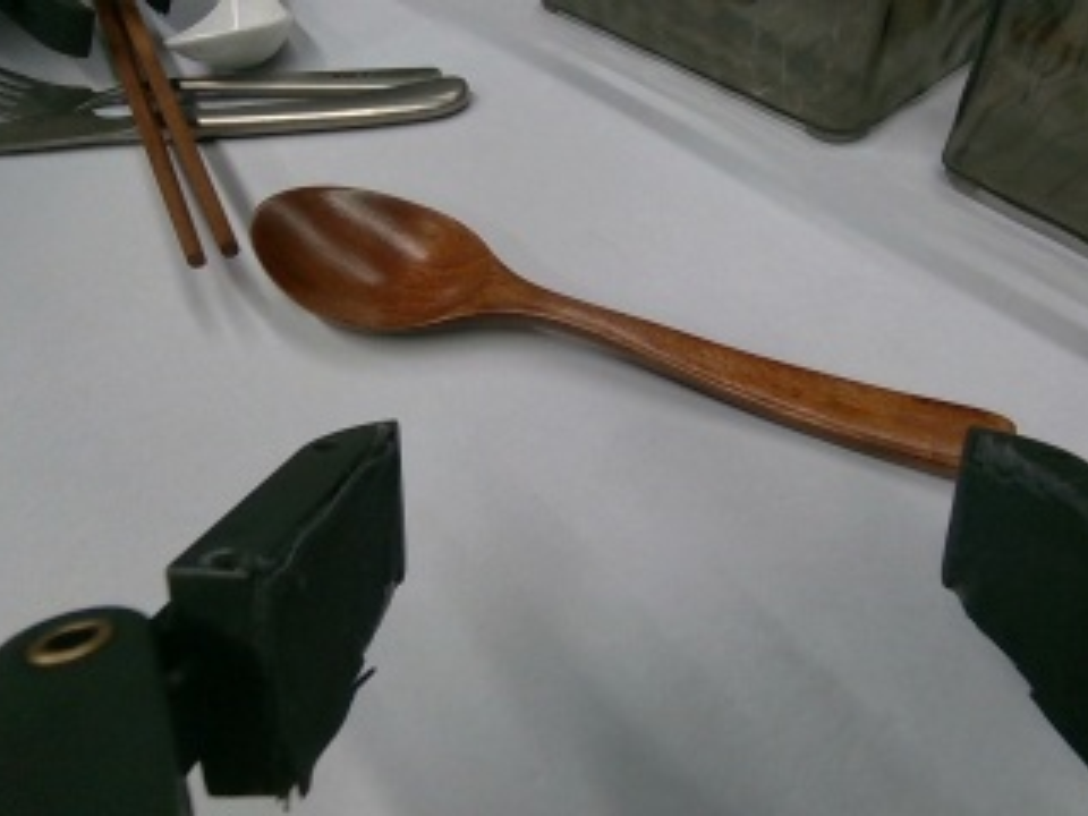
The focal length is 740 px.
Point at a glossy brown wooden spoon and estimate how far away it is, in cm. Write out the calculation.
Pixel: (382, 266)
Opposite edges: (254, 232), (1012, 422)
Size in the image = sqrt((1012 - 254)**2 + (422 - 232)**2) = 781 px
Actual size ~ 17.8 cm
Depth = focal length * actual size / size in the image = 740 * 17.8 / 781 = 16.9 cm
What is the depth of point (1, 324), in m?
0.20
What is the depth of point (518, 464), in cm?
15.7
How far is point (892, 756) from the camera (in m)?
0.12
